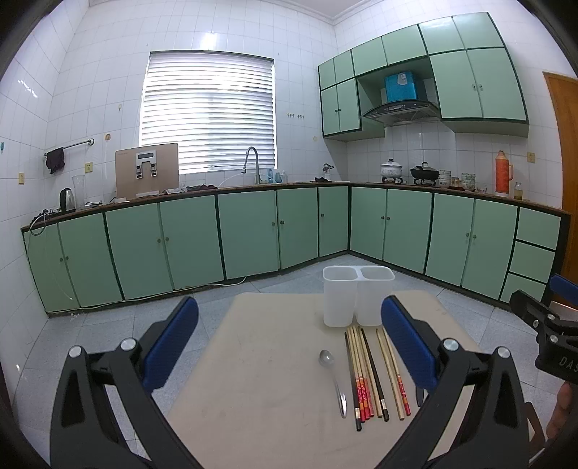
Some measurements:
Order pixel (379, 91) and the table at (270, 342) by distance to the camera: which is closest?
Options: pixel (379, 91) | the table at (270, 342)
the table at (270, 342)
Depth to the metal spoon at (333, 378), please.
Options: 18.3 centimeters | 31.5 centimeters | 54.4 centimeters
31.5 centimeters
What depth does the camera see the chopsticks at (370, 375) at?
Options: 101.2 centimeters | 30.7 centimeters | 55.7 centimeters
30.7 centimeters
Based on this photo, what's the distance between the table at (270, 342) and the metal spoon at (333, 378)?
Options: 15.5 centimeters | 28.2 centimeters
15.5 centimeters
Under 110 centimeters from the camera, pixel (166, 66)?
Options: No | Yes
No
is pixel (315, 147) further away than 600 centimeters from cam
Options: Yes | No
No
